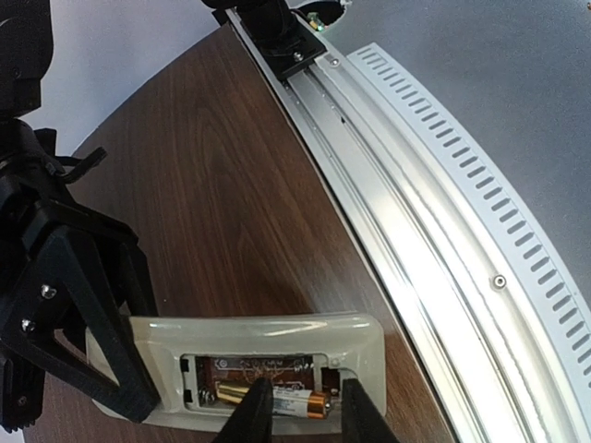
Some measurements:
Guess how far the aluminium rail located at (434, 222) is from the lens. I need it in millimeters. Around 222 millimeters.
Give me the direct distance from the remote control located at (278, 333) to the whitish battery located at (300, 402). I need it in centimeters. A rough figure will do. Around 3 centimeters.
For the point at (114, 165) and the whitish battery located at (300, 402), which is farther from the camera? The point at (114, 165) is the farther one.
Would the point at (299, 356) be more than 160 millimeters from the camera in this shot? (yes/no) no
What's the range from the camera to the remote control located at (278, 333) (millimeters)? Roughly 107 millimeters from the viewpoint.
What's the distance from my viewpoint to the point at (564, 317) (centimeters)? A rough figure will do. Maybe 16 centimeters.
